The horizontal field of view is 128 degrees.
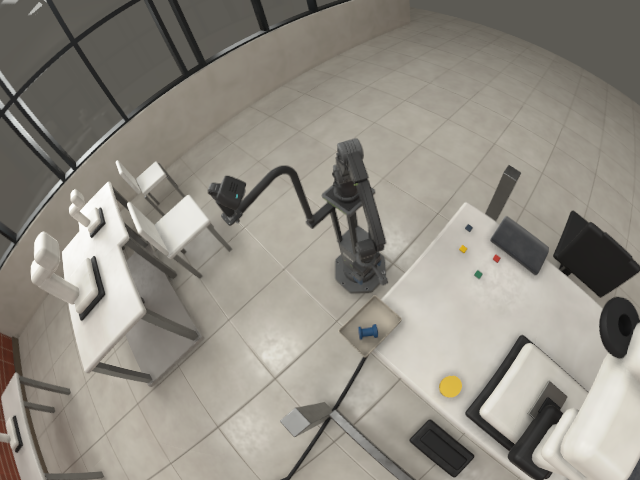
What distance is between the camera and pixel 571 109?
2.610 m

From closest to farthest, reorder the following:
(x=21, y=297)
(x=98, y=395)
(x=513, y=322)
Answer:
(x=513, y=322) → (x=98, y=395) → (x=21, y=297)

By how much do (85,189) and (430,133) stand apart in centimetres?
399.9

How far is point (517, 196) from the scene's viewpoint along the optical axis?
7.049 feet

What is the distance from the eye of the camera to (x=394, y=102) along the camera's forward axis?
308.0cm

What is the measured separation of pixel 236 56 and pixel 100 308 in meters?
3.187

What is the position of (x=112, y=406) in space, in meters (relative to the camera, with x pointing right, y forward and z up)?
(-1.920, 1.830, -1.541)

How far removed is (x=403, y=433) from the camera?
1475 millimetres

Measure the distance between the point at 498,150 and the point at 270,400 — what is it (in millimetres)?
3063

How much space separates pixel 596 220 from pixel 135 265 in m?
4.649

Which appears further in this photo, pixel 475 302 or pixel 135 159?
pixel 135 159

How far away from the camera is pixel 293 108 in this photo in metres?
3.362

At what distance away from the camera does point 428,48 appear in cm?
378.2

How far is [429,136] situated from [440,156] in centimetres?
31.2

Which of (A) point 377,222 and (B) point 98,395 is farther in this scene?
(B) point 98,395

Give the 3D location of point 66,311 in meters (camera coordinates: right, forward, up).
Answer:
(-3.151, 2.481, -0.889)

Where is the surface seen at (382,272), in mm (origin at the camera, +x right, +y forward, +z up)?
(449, 2012, -234)

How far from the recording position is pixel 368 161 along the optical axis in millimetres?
2650

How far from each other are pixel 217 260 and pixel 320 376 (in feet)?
4.356

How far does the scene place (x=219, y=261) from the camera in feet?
7.851

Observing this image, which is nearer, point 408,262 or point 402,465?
point 402,465

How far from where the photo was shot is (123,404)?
1.834 meters

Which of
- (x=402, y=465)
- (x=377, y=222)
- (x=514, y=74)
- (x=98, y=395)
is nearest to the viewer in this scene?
(x=377, y=222)
